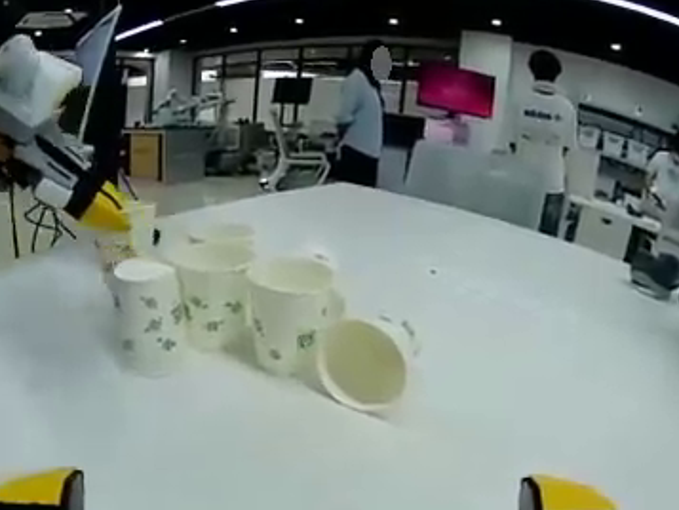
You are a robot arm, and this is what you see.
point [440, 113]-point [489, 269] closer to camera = point [489, 269]
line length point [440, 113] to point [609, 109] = 2.89 m
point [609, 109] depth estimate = 4.09 m
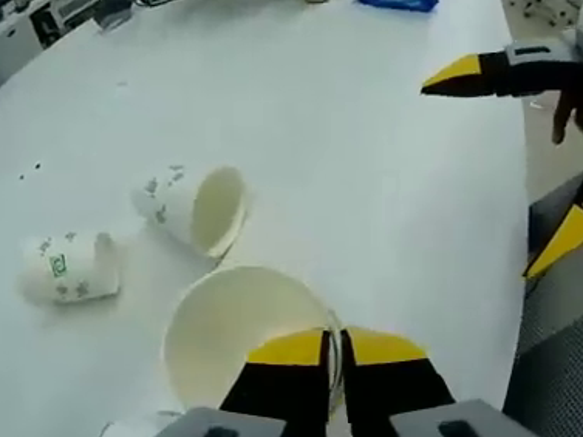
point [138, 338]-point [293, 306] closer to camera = point [293, 306]
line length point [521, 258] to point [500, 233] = 0.03 m
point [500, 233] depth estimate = 0.26 m
